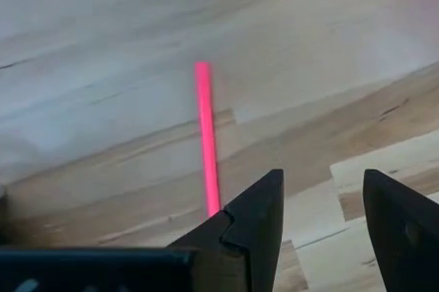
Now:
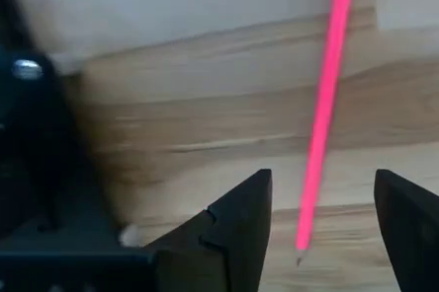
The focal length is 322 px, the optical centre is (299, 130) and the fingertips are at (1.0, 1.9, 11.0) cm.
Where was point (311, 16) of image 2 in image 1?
[186, 122]
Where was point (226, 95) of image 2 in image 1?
[134, 189]
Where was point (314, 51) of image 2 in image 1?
[195, 146]
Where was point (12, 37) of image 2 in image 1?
out of view
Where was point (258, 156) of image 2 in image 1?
[170, 230]
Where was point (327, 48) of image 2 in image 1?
[203, 140]
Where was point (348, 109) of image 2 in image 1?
[229, 182]
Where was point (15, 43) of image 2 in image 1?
out of view
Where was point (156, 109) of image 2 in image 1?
[78, 212]
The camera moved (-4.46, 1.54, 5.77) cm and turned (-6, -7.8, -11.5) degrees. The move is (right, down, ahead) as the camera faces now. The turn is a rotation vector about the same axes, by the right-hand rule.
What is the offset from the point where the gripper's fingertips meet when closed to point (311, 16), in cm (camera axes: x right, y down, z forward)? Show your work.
In image 1: (186, 122)
Lens distortion: small
With the camera's turn undone = (186, 122) rotated by (6, 7.8, 11.5) degrees = (239, 72)
Shift in x = 239 − 311 = -72 px
Pixels from centre = 239 − 299 = -60 px
Depth = (focal length × move right − pixels from centre × move ahead) ÷ shift = (322 × (-4.46) − (-60) × 5.77) ÷ (-72) = (-1436.12 − (-346.2)) ÷ (-72) = -1089.92 ÷ (-72) = 15.1 cm
Right of the camera = (x − centre x) × depth ÷ focal length = (311 − 299) × 15.1 ÷ 322 = 0.6 cm
Down from the camera = (y − centre y) × depth ÷ focal length = (16 − 130) × 15.1 ÷ 322 = -5.3 cm
Offset = (right, down, depth) − fingertips = (0.6, -5.3, 15.1) − (1.0, 1.9, 11.0) = (-0.4, -7.2, 4.1) cm
Between the fingers? no
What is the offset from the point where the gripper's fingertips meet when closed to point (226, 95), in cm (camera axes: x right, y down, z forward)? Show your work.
In image 1: (134, 189)
Lens distortion: small
With the camera's turn undone = (134, 189) rotated by (6, 7.8, 11.5) degrees = (182, 125)
Shift in x = 182 − 226 = -44 px
Pixels from centre = 182 − 299 = -117 px
Depth = (focal length × move right − pixels from centre × move ahead) ÷ shift = (322 × (-4.46) − (-117) × 5.77) ÷ (-44) = (-1436.12 − (-675.09)) ÷ (-44) = -761.03 ÷ (-44) = 17.3 cm
Right of the camera = (x − centre x) × depth ÷ focal length = (226 − 299) × 17.3 ÷ 322 = -3.9 cm
Down from the camera = (y − centre y) × depth ÷ focal length = (95 − 130) × 17.3 ÷ 322 = -1.9 cm
Offset = (right, down, depth) − fingertips = (-3.9, -1.9, 17.3) − (1.0, 1.9, 11.0) = (-4.9, -3.8, 6.3) cm
Between the fingers? no
